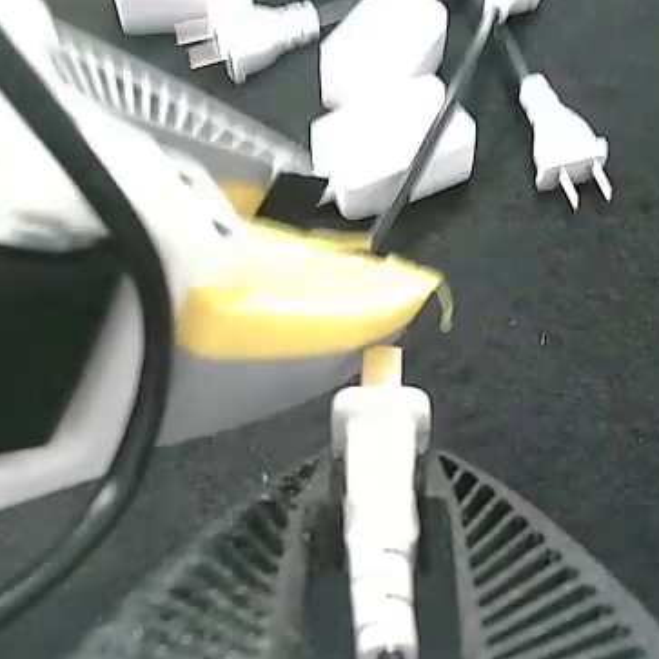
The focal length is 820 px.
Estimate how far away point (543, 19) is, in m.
0.323
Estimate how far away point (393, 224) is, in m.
0.256
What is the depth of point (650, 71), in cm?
31.3
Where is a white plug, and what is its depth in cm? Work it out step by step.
Pixel: (569, 155)
Opposite edges: (532, 146), (594, 134)
Size in pixels = sqrt((594 - 532)**2 + (146 - 134)**2) = 63 px
Actual size ~ 2.1 cm
Distance from the camera = focal length * actual size / size in pixels = 820 * 2.1 / 63 = 27.3 cm
